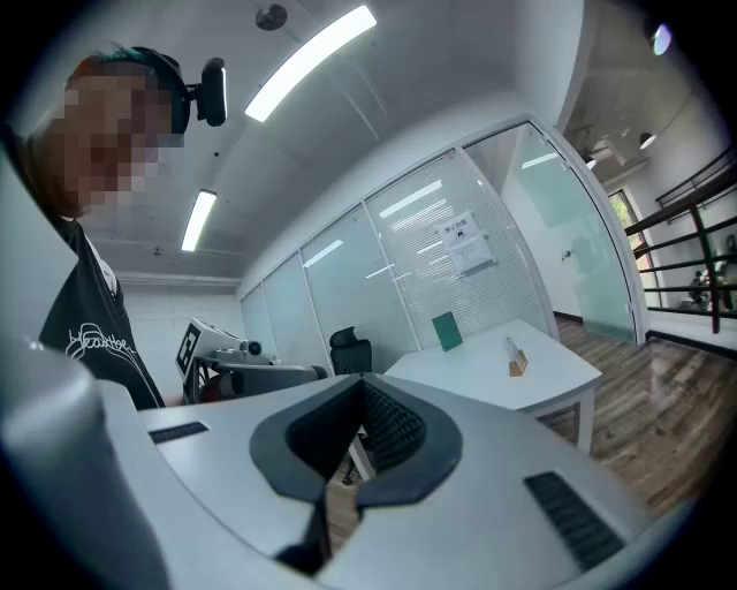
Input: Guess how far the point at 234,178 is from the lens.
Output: 6.7 ft from the camera.
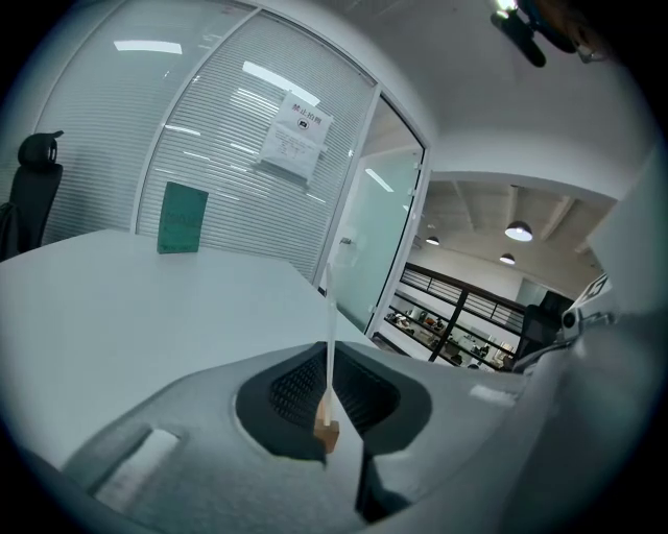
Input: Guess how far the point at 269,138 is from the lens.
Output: 2.2 ft from the camera.
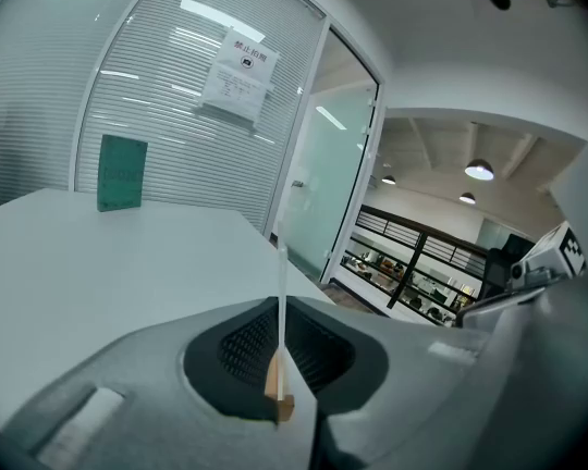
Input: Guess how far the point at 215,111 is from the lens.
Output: 2.0 ft from the camera.
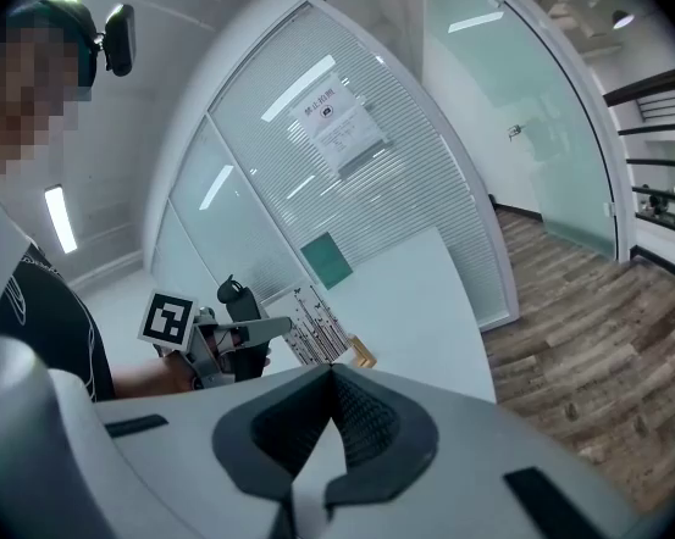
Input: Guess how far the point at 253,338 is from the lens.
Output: 0.7 ft from the camera.
